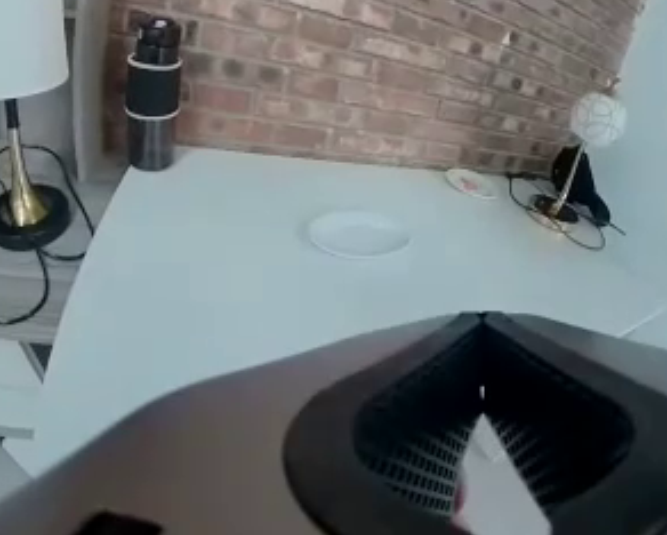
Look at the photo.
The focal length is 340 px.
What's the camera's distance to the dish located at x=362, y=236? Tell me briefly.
60.8 centimeters.
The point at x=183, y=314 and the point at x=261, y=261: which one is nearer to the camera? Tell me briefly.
The point at x=183, y=314, by the look of it.
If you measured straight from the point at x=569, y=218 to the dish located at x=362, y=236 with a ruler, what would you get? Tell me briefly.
56.2 centimeters or so.
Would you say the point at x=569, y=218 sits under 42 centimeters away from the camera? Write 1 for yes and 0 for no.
0
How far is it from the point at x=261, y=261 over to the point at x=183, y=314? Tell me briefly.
I get 13.3 centimeters.
